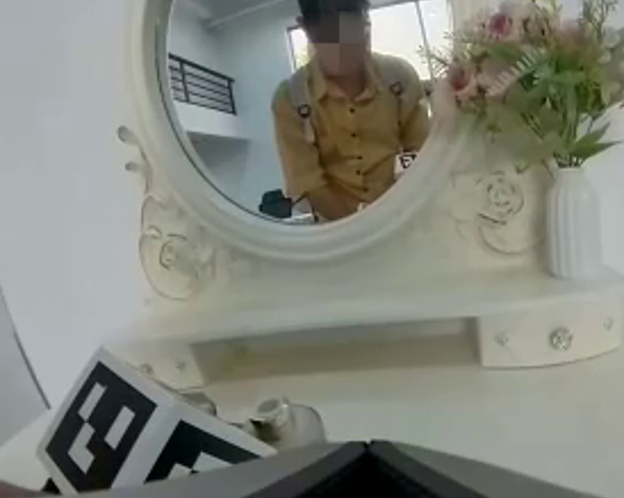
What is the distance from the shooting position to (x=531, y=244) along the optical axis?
0.396 m

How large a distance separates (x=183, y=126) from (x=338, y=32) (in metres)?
0.281

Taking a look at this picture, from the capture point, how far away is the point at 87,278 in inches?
25.71

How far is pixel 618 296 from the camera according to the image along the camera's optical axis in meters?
0.282

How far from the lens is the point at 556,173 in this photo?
12.37 inches

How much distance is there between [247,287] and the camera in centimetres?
54.2

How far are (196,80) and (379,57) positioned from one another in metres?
0.288

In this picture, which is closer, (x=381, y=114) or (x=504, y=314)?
(x=504, y=314)

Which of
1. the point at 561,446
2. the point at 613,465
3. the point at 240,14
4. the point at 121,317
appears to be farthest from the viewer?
the point at 121,317

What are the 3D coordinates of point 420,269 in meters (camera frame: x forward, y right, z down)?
(0.457, 0.149, 0.028)

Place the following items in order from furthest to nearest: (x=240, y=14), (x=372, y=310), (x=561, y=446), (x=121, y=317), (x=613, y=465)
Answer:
(x=121, y=317), (x=240, y=14), (x=372, y=310), (x=561, y=446), (x=613, y=465)

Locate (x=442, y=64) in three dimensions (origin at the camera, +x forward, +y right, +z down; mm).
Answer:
(338, 137, -206)

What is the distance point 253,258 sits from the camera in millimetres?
527

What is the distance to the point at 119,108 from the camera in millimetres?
541

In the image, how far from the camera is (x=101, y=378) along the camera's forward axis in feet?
0.477

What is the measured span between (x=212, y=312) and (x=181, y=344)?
3.07 inches

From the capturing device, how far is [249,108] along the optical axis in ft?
1.683

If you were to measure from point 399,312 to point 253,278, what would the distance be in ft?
0.846

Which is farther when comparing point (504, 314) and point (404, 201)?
point (404, 201)

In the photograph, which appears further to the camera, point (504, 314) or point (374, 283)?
point (374, 283)

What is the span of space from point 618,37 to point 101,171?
2.499 ft

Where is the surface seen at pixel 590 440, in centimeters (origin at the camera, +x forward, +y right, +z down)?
(19.9, 22.5, 15.7)

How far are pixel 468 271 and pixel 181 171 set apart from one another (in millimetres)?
459
